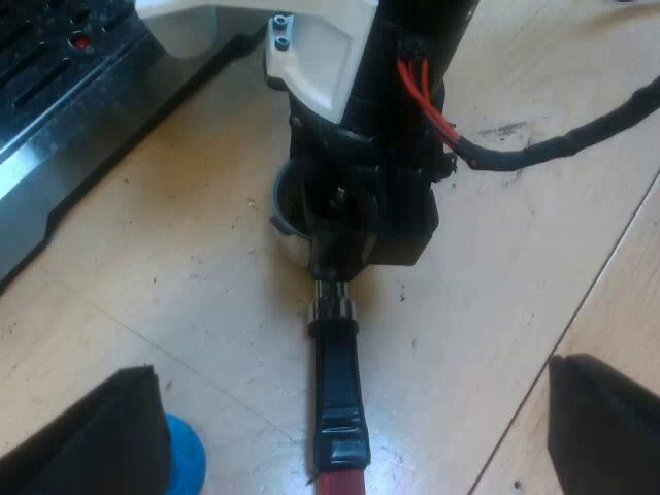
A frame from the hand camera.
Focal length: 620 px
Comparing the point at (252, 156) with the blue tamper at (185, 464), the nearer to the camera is the blue tamper at (185, 464).
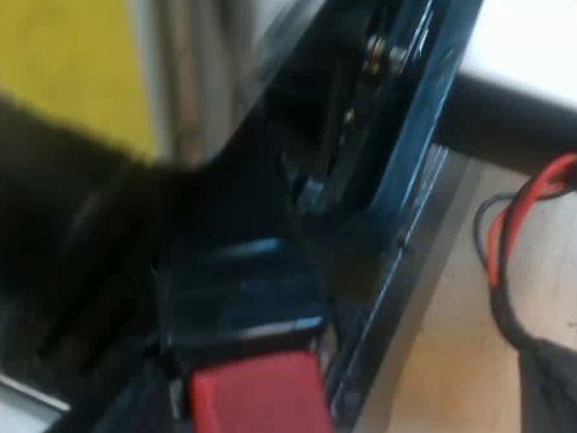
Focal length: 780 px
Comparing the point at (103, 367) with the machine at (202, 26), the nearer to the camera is the machine at (202, 26).
